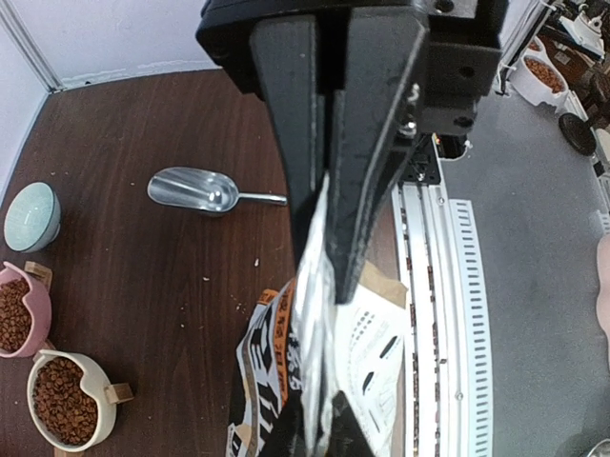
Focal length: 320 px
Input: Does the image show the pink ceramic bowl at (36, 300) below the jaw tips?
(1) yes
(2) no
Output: 2
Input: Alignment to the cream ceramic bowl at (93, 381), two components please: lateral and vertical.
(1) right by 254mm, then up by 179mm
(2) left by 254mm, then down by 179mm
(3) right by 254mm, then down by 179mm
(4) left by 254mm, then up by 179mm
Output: 2
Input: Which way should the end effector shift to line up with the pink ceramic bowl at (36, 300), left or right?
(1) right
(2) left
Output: 2
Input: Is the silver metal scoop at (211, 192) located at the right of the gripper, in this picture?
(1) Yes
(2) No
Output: 2
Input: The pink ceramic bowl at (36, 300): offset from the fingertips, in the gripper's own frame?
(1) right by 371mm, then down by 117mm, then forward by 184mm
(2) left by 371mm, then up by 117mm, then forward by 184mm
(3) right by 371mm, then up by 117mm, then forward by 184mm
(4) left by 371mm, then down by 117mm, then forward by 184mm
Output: 4
